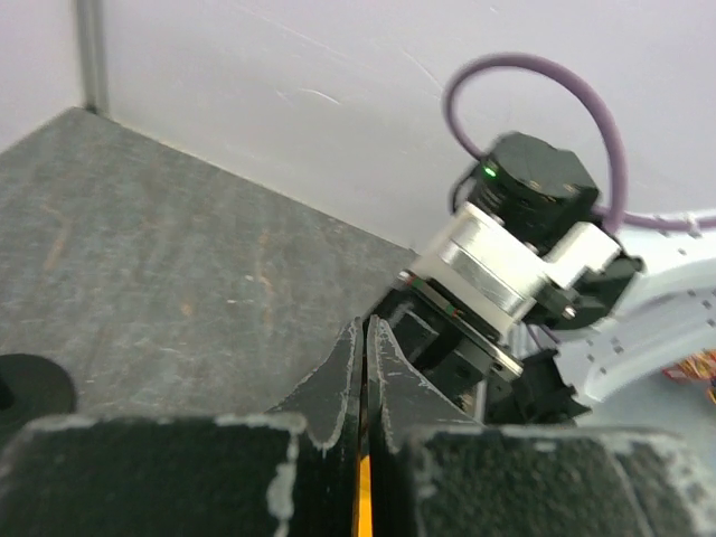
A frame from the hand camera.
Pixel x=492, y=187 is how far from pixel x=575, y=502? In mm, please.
257
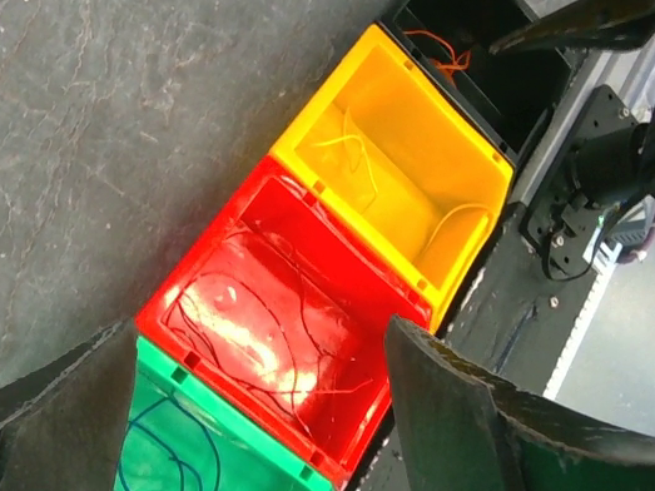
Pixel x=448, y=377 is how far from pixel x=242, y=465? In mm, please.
281
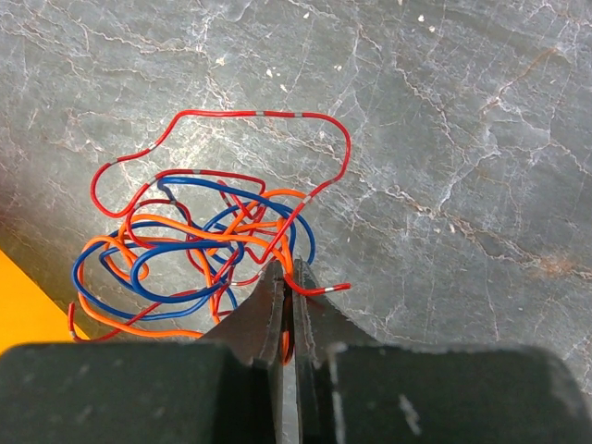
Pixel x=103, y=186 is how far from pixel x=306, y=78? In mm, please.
124
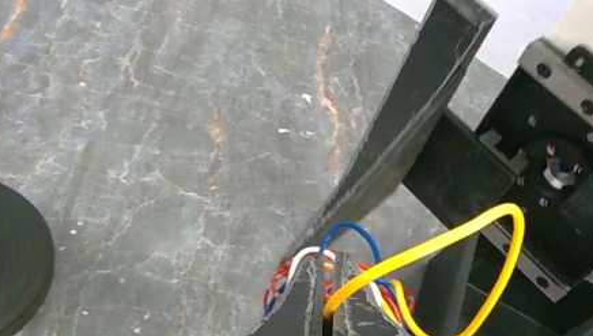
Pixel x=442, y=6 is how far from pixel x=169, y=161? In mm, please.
290
